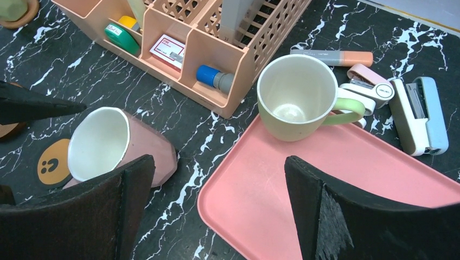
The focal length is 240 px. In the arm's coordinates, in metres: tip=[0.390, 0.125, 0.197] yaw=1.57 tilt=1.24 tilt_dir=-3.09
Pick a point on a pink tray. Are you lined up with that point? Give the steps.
Pink tray: at (244, 210)
Spot straight below the gripper: (243, 192)
Error right in the picture ≈ 0.001 m
Error up in the picture ≈ -0.023 m
Picture right, in the arm's axes = (cos(yaw), sin(yaw)) = (cos(1.57), sin(1.57)) = (0.001, 1.000)
Picture up, in the arm's axes = (-sin(yaw), cos(yaw)) = (-1.000, 0.001)
Move = error right × picture right + error up × picture up = 0.001 × (0.001, 1.000) + (-0.023) × (-1.000, 0.001) = (0.023, 0.001) m
New position = tip + move = (0.390, 0.125) + (0.023, 0.001) = (0.413, 0.126) m
Distance to move = √(0.023² + 0.001²) = 0.023 m
Lined up (within 0.02 m)? 0.023 ≥ 0.02, so no
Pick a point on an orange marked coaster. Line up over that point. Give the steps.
Orange marked coaster: at (51, 170)
Spot straight below the gripper: (243, 192)
Error right in the picture ≈ -0.301 m
Error up in the picture ≈ 0.040 m
Picture right, in the arm's axes = (cos(yaw), sin(yaw)) = (cos(1.57), sin(1.57)) = (0.001, 1.000)
Picture up, in the arm's axes = (-sin(yaw), cos(yaw)) = (-1.000, 0.001)
Move = error right × picture right + error up × picture up = -0.301 × (0.001, 1.000) + 0.040 × (-1.000, 0.001) = (-0.040, -0.301) m
New position = tip + move = (0.390, 0.125) + (-0.040, -0.301) = (0.350, -0.176) m
Distance to move = √((-0.040)² + (-0.301)²) = 0.304 m
Lined up before moving (within 0.02 m)? 0.304 ≥ 0.02, so no
